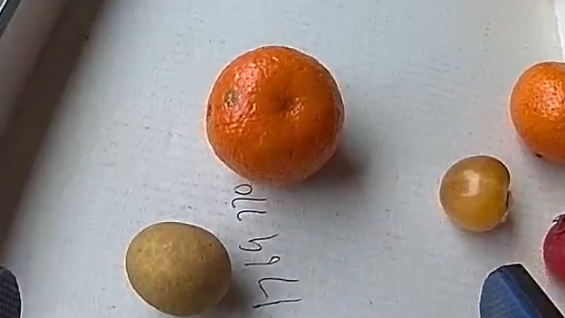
If the brown-green fruit at pixel (178, 269) were picked up and set down at the yellow tomato at pixel (475, 192), it would have traveled across the image to the right.
Vertical direction in the photo, the yellow tomato at pixel (475, 192) to the brown-green fruit at pixel (178, 269): down.
